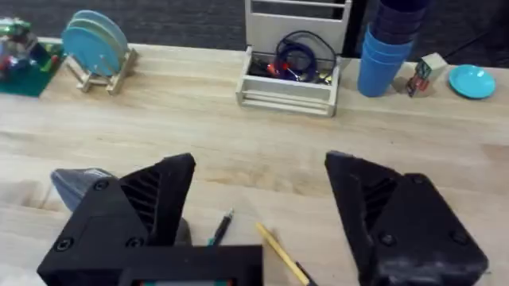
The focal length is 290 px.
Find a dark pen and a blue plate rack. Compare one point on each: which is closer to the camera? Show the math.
Dark pen: at (221, 229), depth ~ 45.1 cm
Blue plate rack: at (95, 44), depth ~ 56.7 cm
Compare the depths: 45.1 < 56.7
Answer: dark pen
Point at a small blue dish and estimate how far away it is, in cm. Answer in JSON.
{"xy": [471, 81], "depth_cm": 55.2}
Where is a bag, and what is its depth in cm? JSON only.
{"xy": [79, 183], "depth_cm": 41.6}
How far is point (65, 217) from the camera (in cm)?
49.1
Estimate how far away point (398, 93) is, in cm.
56.0
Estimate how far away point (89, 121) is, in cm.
58.8
